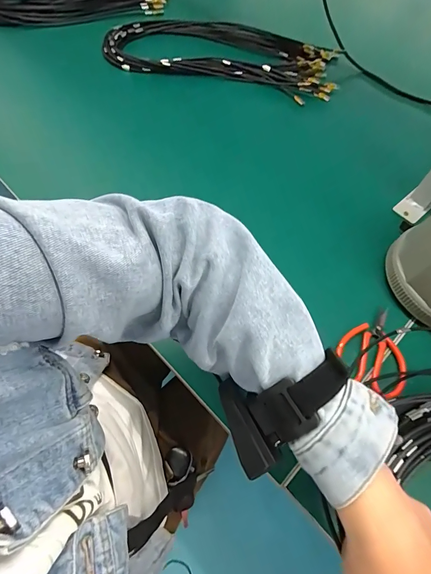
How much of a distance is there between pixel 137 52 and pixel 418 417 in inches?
35.20

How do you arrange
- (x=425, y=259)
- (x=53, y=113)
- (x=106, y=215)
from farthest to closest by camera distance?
(x=53, y=113) → (x=425, y=259) → (x=106, y=215)

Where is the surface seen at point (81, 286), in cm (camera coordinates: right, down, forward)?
(-7.2, 0.0, 17.4)

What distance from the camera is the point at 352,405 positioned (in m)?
0.204

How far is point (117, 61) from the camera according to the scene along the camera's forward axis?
68.4 centimetres

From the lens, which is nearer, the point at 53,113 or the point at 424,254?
the point at 424,254

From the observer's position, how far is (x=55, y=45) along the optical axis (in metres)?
0.827

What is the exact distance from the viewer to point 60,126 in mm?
1095

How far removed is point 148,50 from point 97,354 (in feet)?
2.367

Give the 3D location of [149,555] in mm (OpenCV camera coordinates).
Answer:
(-84, 341, 407)

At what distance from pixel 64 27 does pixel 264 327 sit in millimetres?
971

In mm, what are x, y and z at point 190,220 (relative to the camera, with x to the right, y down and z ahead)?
(-18, -47, 226)

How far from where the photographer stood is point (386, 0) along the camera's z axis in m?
1.371

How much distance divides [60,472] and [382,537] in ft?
0.640

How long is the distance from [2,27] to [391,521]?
1162 mm

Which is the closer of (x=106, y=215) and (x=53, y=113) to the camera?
(x=106, y=215)

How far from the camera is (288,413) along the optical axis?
0.206 m

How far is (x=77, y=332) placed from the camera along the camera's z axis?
18.3 cm

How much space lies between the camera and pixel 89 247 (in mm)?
177

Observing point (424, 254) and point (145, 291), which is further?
point (424, 254)

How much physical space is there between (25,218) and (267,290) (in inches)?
5.76

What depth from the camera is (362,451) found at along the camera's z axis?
0.634ft

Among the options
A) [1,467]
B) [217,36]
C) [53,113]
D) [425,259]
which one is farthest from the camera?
[53,113]
